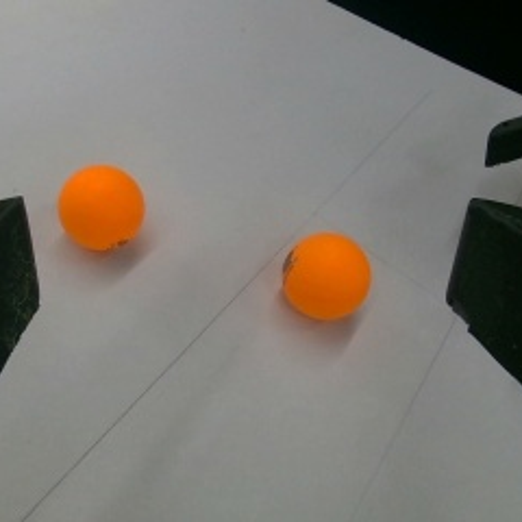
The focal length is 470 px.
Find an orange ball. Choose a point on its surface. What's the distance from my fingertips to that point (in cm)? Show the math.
Where the fingertips would meet: pixel (233, 240), depth ≈ 10.8 cm
Orange ball: pixel (98, 201), depth ≈ 20.5 cm
Forward = object depth - fingertip depth = 20.5 - 10.8 = 9.7 cm
Right of the fingertips ≈ -5.4 cm
Down from the fingertips ≈ -2.2 cm
Distance = √(forward² + right² + down²) = √(9.7² + (-5.4)² + (-2.2)²) = 11.3 cm
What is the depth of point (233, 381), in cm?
20.4
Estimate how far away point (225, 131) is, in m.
0.303
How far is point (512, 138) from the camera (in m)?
0.254
